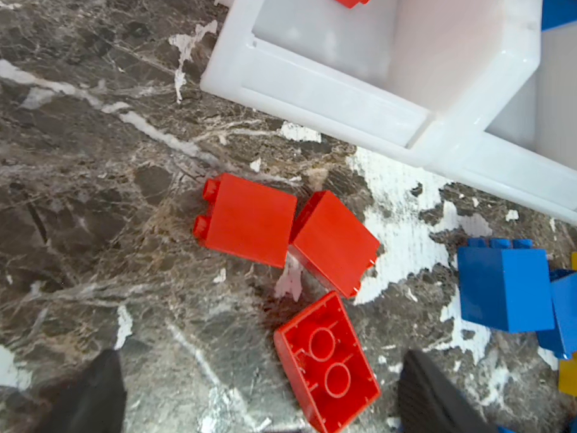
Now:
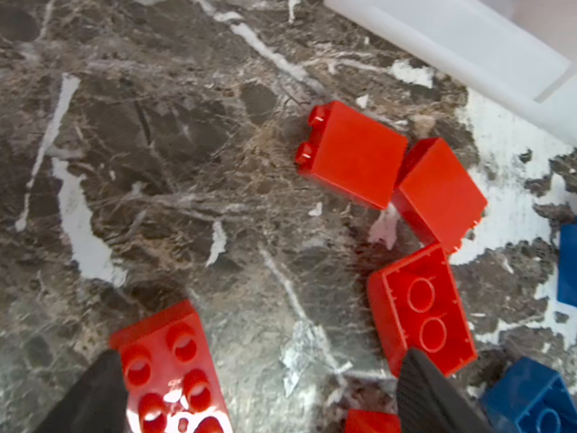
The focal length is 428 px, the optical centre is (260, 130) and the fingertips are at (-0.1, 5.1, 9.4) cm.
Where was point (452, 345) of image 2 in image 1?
[356, 386]
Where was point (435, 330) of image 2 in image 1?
[339, 375]
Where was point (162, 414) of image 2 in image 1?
out of view
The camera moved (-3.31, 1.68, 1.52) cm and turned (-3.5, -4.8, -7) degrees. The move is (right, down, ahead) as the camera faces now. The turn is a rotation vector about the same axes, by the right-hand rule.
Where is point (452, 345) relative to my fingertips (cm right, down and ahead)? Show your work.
Match in image 1: (356, 386)
Lens distortion: small
Corrected for the turn = (356, 386) rotated by (3.5, 4.8, 7) degrees = (360, 368)
Disparity in x = 360 − 452 = -92 px
Pixels from centre = 360 − 260 = 100 px
Depth = (focal length × move right − pixels from centre × move ahead) ÷ disparity = (428 × (-3.31) − 100 × 1.52) ÷ (-92) = (-1416.68 − 152) ÷ (-92) = -1568.68 ÷ (-92) = 17.1 cm
Right of the camera ≈ 7.7 cm
Down from the camera ≈ 8.1 cm
From the fingertips = (right, down, depth) − fingertips = (7.7, 8.1, 17.1) − (-0.1, 5.1, 9.4) = (7.8, 3.0, 7.7) cm
Would the fingertips close on that exact spot? no
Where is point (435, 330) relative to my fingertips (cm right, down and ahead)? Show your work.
Match in image 1: (339, 375)
Lens distortion: small
Corrected for the turn = (339, 375) rotated by (3.5, 4.8, 7) degrees = (345, 355)
Disparity in x = 345 − 435 = -90 px
Pixels from centre = 345 − 260 = 85 px
Depth = (focal length × move right − pixels from centre × move ahead) ÷ disparity = (428 × (-3.31) − 85 × 1.52) ÷ (-90) = (-1416.68 − 129.2) ÷ (-90) = -1545.88 ÷ (-90) = 17.2 cm
Right of the camera ≈ 7.1 cm
Down from the camera ≈ 7.6 cm
From the fingertips = (right, down, depth) − fingertips = (7.1, 7.6, 17.2) − (-0.1, 5.1, 9.4) = (7.2, 2.5, 7.8) cm
Would the fingertips close on that exact spot? no
